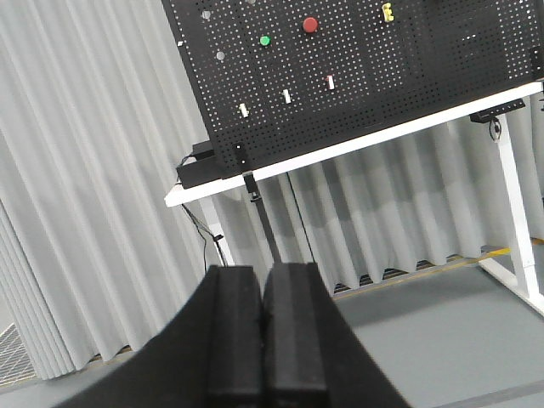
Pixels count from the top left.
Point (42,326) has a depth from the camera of 6.7ft.
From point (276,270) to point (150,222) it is 6.4ft.
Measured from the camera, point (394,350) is 5.2ft away.
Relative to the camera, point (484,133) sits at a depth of 5.6ft.
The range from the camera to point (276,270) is 0.4ft.
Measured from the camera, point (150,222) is 6.5ft away.
